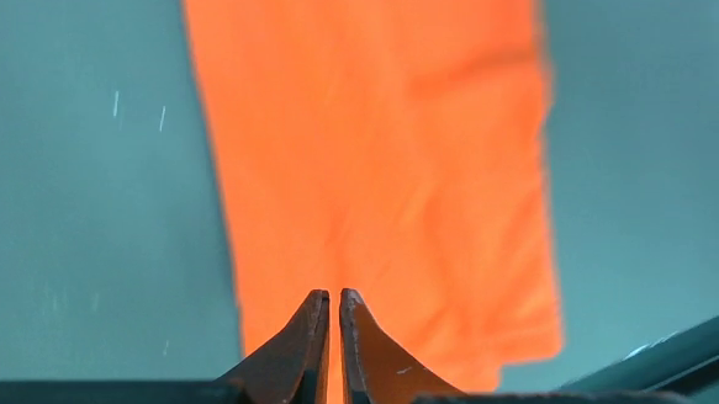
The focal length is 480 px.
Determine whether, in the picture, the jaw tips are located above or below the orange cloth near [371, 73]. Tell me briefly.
The jaw tips appear below the orange cloth near [371, 73] in the picture.
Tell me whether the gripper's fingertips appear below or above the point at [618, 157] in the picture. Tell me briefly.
In the picture, the gripper's fingertips are below the point at [618, 157].
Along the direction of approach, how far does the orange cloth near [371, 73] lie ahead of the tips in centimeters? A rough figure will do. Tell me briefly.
Roughly 13 centimeters.
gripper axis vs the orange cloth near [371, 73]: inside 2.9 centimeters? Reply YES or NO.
YES
